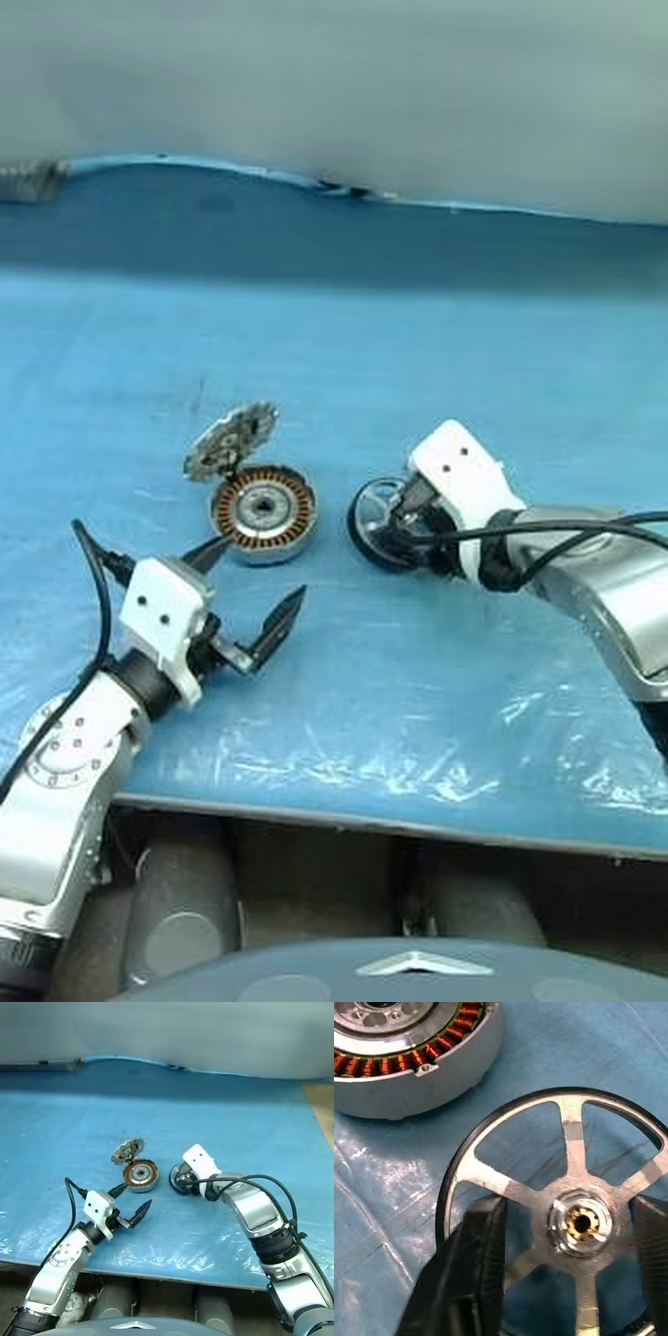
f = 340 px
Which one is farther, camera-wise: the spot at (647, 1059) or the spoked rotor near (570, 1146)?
spot at (647, 1059)
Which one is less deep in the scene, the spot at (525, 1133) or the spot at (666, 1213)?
spot at (666, 1213)
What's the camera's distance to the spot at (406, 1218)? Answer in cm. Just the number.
13.2
